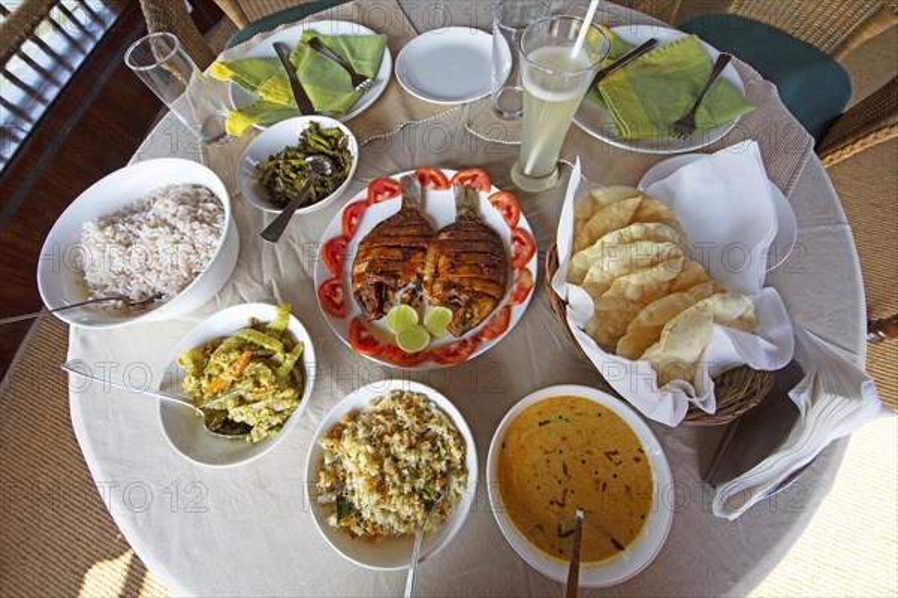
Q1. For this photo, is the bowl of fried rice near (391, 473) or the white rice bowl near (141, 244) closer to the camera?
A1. the bowl of fried rice

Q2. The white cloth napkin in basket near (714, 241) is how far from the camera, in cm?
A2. 67.3 centimeters

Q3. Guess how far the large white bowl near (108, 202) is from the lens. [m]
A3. 0.760 meters

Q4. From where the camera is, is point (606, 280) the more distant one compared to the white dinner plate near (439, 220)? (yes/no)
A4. no

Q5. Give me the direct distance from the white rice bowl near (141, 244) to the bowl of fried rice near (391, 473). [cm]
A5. 41.6 centimeters

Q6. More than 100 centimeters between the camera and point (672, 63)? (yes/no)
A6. no

